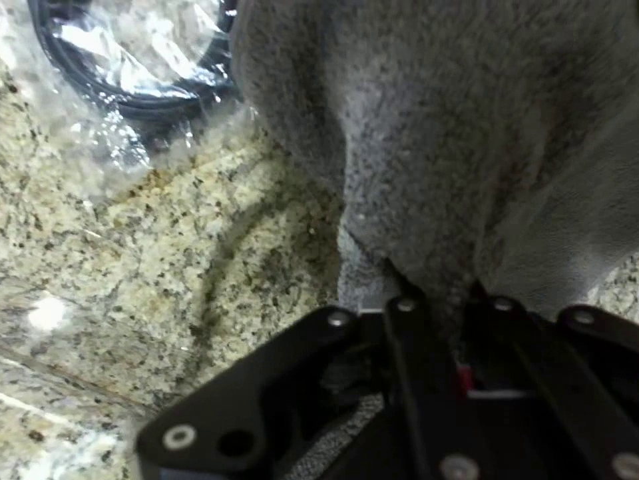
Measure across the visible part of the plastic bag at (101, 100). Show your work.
Real span ≈ 13.5 cm
Opposite edges: (26, 100), (236, 100)
Span in pixels = 236 - 26 = 210 px
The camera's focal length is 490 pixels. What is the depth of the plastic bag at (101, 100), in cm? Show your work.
Depth = focal length * real span / span in pixels = 490 * 13.5 / 210 = 31.5 cm
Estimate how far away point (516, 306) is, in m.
0.128
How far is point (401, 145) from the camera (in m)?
0.132
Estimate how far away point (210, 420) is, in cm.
8.7
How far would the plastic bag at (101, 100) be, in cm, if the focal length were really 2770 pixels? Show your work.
Depth = focal length * real span / span in pixels = 2770 * 13.5 / 210 = 178.1 cm
